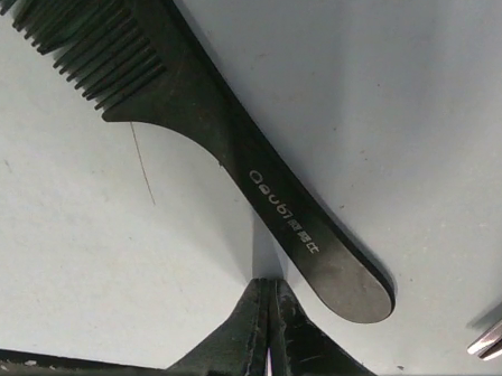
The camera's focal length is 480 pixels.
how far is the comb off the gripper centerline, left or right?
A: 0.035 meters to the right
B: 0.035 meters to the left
B
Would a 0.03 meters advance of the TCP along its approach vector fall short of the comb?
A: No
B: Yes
A
